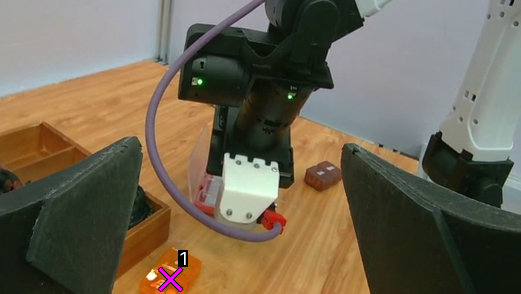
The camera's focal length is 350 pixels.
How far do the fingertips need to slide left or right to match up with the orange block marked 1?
Roughly 0.067 m to the left for the orange block marked 1.
